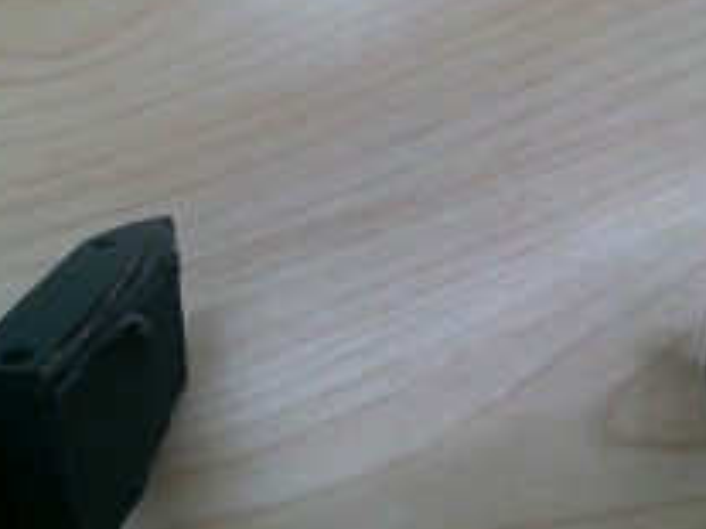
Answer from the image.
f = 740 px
1. camera to pixel (571, 29) distance pls
(in millimeters) A rough figure will do.
130mm
2. camera to pixel (104, 97) distance pls
(in millimeters) A rough figure will do.
126mm
3. camera to pixel (52, 360) distance pls
(in millimeters) A rough figure will do.
65mm
4. camera to pixel (138, 431) distance pls
(in millimeters) A rough figure will do.
79mm
5. camera to pixel (25, 322) distance pls
(in millimeters) A rough figure will do.
70mm
6. camera to pixel (49, 175) distance pls
(in millimeters) A rough figure will do.
120mm
7. Can you measure pixel (49, 175) to pixel (104, 97)? (in millimeters) A rough figure will do.
17mm
